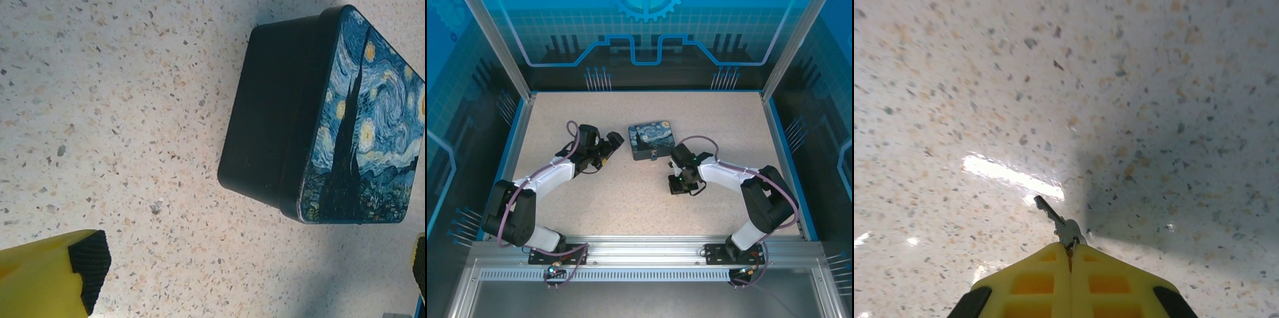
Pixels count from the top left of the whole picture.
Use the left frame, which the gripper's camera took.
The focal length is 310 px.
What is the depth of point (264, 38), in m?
0.213
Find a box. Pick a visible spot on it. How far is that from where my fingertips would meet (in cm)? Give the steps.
Where the fingertips would meet: pixel (257, 247), depth ≈ 9.3 cm
Box: pixel (333, 118), depth ≈ 17.8 cm
Ahead = object depth - fingertip depth = 17.8 - 9.3 = 8.5 cm
Right of the fingertips ≈ 4.5 cm
Down from the fingertips ≈ -4.3 cm
Straight-line distance = √(ahead² + right² + down²) = √(8.5² + 4.5² + (-4.3)²) = 10.5 cm
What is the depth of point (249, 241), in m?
0.250
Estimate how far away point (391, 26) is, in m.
0.389
